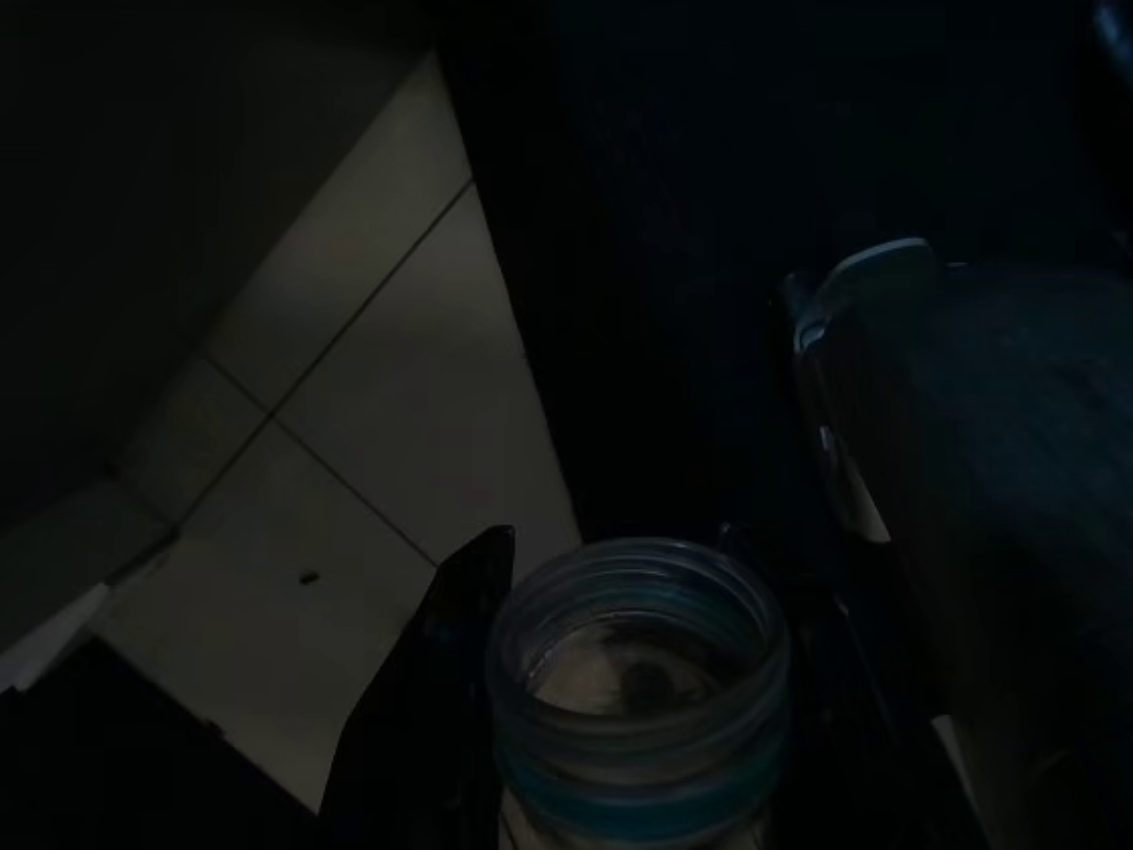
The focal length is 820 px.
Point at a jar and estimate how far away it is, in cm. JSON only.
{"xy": [641, 653], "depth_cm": 8.7}
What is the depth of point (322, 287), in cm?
61.1
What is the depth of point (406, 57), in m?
0.52
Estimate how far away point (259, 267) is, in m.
0.61
